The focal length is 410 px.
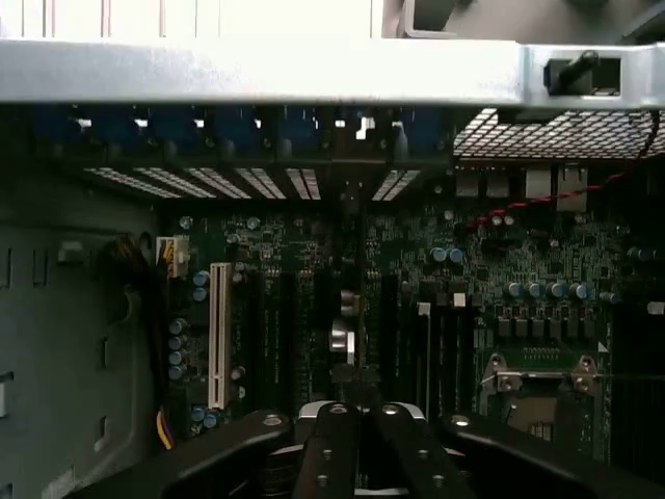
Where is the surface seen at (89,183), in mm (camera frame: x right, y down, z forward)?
(-107, -31, 179)

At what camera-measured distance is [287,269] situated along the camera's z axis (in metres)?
0.253

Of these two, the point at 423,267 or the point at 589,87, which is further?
the point at 423,267

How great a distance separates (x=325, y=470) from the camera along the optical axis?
3.15 inches

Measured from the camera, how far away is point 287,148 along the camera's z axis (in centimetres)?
14.3

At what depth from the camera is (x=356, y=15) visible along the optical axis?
27.4cm

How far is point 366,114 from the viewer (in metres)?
0.142

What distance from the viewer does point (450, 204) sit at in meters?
0.249

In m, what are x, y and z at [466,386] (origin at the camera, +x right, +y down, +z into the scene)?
(0.082, 0.080, 0.249)

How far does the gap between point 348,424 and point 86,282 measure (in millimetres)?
141

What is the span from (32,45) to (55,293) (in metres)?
0.096

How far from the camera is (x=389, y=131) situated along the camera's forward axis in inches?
5.65

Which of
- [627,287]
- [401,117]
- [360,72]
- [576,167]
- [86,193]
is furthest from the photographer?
[627,287]

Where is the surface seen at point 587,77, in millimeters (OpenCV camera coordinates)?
(66, -45, 104)

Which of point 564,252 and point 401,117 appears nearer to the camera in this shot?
point 401,117

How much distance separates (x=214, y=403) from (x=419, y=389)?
0.399 feet

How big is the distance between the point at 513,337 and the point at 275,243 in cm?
15.8

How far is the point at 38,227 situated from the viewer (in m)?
0.151

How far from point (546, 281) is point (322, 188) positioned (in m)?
0.153

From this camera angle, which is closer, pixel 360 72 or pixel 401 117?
pixel 360 72

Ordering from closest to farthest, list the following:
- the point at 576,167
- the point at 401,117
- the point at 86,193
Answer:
the point at 401,117 → the point at 86,193 → the point at 576,167

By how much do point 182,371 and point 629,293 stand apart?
0.913 feet

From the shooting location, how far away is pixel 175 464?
0.082 meters
